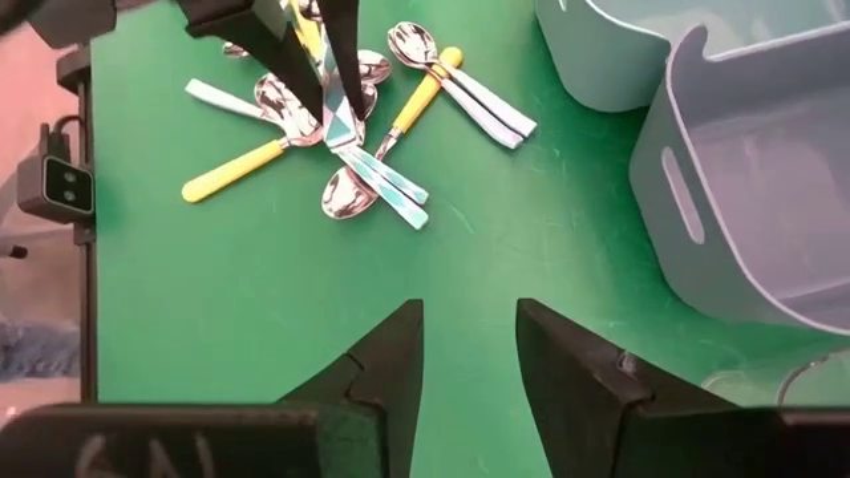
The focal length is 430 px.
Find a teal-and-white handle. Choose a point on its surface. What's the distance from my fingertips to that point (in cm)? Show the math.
Where the fingertips would meet: at (470, 317), depth ≈ 10.9 cm
Teal-and-white handle: at (415, 214), depth ≈ 34.1 cm
Forward = object depth - fingertip depth = 34.1 - 10.9 = 23.2 cm
Right of the fingertips ≈ -2.2 cm
Down from the fingertips ≈ -4.2 cm
Total distance = sqrt(forward^2 + right^2 + down^2) = sqrt(23.2^2 + (-2.2)^2 + (-4.2)^2) = 23.7 cm
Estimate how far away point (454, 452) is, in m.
0.30
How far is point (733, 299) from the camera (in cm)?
22.8
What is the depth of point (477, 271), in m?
0.34
